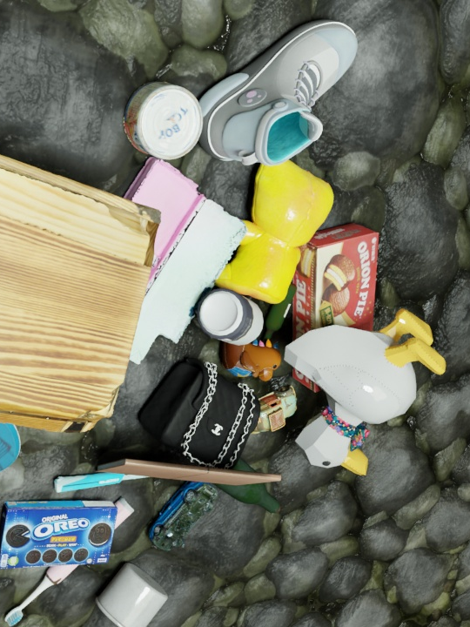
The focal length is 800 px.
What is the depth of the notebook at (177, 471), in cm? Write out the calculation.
Opposite edges: (105, 464), (279, 481)
Physical size ~ 23.2 cm
Size in pixels = sqrt((279 - 105)**2 + (481 - 464)**2) = 175 px
Distance = focal length * physical size / size in pixels = 800 * 23.2 / 175 = 106.1 cm
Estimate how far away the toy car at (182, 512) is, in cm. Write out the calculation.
Opposite edges: (208, 483), (156, 548)
Physical size ~ 12.1 cm
Size in pixels = sqrt((208 - 156)**2 + (548 - 483)**2) = 83 px
Distance = focal length * physical size / size in pixels = 800 * 12.1 / 83 = 116.6 cm
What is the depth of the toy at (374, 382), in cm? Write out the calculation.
Opposite edges: (364, 329), (364, 475)
Physical size ~ 20.8 cm
Size in pixels = 475 - 329 = 146 px
Distance = focal length * physical size / size in pixels = 800 * 20.8 / 146 = 114.0 cm
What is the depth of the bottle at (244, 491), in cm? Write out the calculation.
Opposite edges: (232, 468), (278, 510)
Physical size ~ 9.6 cm
Size in pixels = sqrt((278 - 232)**2 + (510 - 468)**2) = 62 px
Distance = focal length * physical size / size in pixels = 800 * 9.6 / 62 = 123.9 cm
